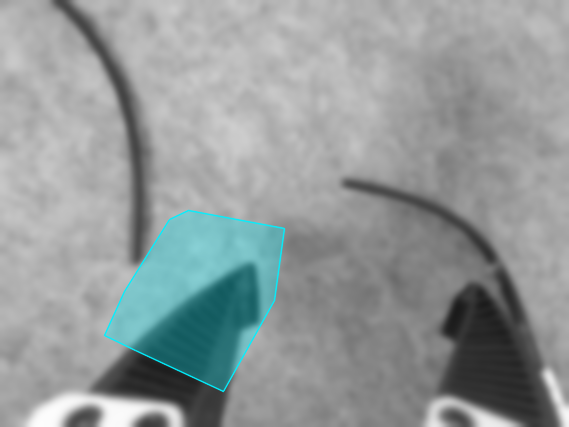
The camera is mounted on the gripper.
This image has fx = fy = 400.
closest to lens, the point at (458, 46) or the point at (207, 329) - The point at (207, 329).
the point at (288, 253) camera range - 15.7 cm.
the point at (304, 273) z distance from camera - 15.8 cm.
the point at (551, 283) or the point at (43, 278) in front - The point at (43, 278).
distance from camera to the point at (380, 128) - 16.2 cm.
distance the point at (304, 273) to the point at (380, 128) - 6.6 cm.
